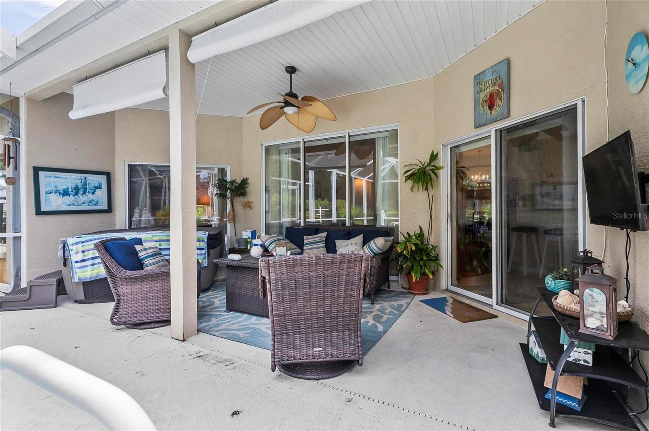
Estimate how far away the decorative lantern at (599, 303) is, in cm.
151.2
